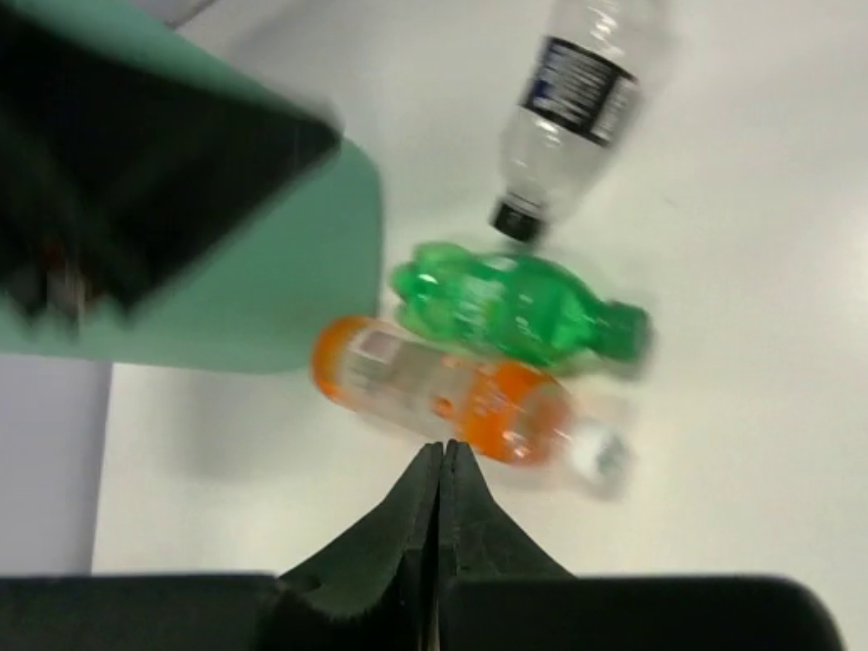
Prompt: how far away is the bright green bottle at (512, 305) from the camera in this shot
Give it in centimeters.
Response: about 35.8 centimeters

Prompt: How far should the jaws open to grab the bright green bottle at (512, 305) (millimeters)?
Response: about 57 millimeters

